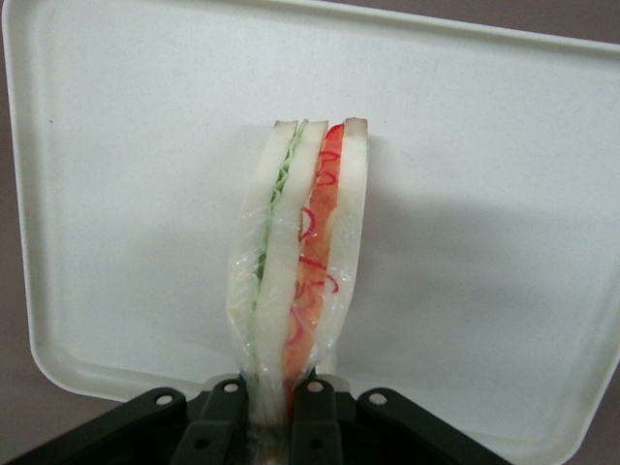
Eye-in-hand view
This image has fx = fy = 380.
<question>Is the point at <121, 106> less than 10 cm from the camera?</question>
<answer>no</answer>
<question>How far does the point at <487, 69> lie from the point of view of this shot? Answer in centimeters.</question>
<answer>around 19.8 cm</answer>
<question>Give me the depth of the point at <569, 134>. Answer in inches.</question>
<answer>around 8.0 in</answer>
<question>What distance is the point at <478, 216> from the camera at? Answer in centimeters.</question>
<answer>around 22.0 cm</answer>
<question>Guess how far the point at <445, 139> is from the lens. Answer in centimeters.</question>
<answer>around 21.0 cm</answer>
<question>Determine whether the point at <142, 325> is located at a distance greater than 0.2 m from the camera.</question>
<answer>yes</answer>
